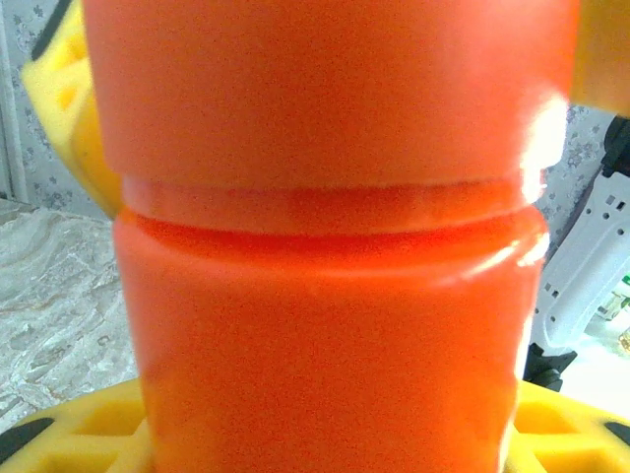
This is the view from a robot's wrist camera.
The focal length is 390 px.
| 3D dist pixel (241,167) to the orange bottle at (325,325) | 21 millimeters. |
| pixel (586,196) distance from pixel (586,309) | 357 millimeters. |
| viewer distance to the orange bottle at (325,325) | 45 millimeters. |
